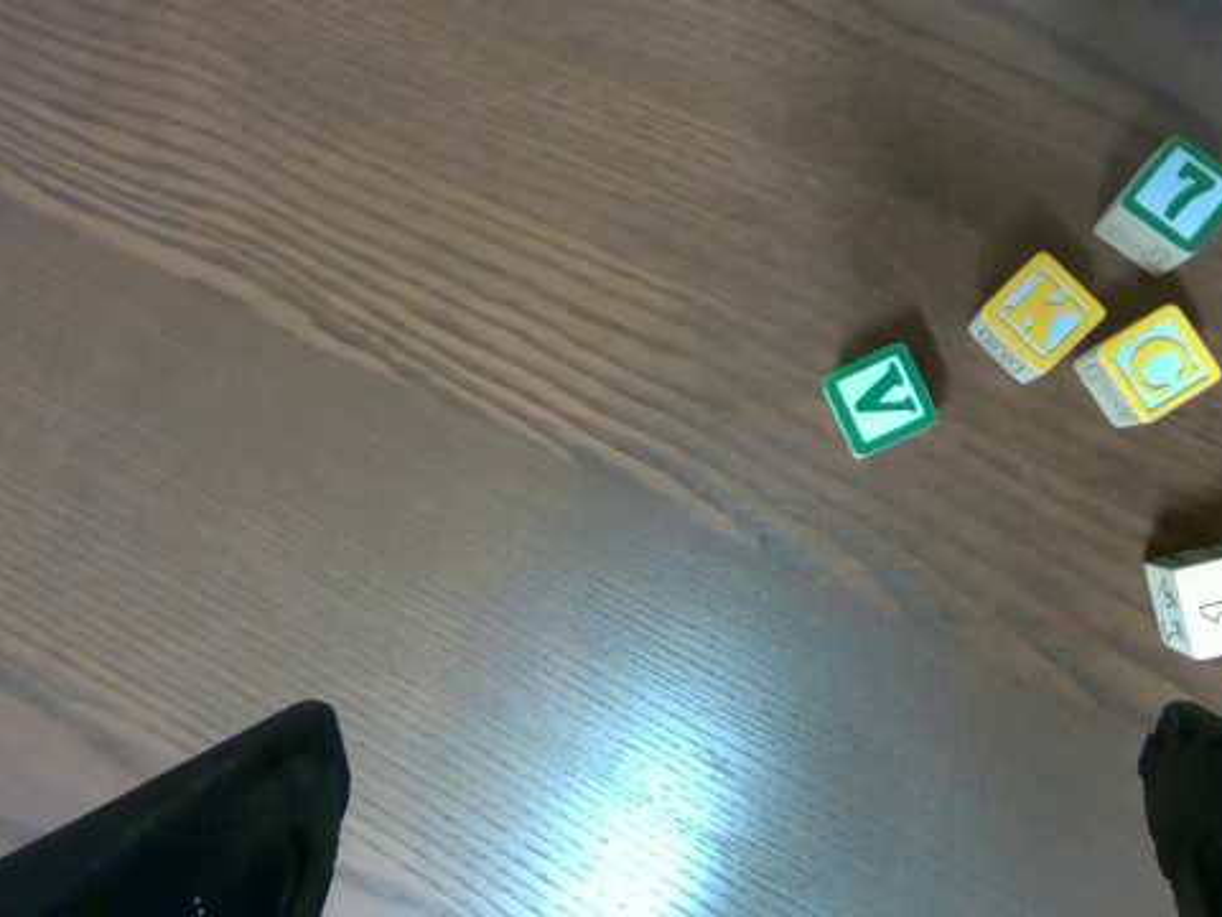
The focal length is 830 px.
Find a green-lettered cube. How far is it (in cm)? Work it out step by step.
Location: (879, 398)
Endpoints: (839, 419), (922, 381)
Apparent span = √((922 - 839)² + (419 - 381)²) = 91 px
Real span ≈ 3.1 cm
Depth = focal length × real span / apparent span = 830 × 3.1 / 91 = 28.3 cm
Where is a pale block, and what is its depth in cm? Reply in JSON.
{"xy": [1215, 594], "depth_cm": 26.5}
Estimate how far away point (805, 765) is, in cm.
30.9
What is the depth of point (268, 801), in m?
0.081
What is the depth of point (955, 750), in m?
0.303
